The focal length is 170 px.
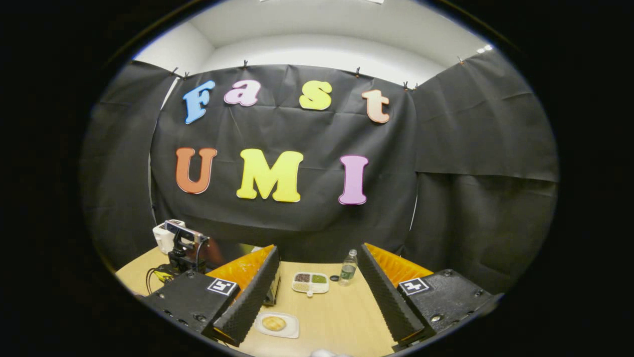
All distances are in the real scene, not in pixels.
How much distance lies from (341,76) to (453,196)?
109.1 centimetres

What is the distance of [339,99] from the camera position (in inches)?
35.22

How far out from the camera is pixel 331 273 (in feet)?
2.206

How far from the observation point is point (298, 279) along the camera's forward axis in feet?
1.941

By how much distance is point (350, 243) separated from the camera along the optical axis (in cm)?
87.2

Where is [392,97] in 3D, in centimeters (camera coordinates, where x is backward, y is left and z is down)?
(-91.7, -53.8, -65.8)

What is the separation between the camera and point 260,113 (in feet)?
2.738

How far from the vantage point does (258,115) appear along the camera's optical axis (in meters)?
0.832

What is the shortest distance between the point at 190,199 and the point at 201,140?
40.7cm

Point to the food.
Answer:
(273, 324)

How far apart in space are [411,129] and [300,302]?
1248 millimetres

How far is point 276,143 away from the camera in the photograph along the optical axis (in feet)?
2.792

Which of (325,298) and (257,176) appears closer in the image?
(325,298)

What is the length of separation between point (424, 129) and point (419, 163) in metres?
0.263

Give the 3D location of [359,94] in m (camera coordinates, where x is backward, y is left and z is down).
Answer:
(-0.908, -0.285, -0.640)

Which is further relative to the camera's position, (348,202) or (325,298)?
(348,202)

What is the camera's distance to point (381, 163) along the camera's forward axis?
89.2 cm
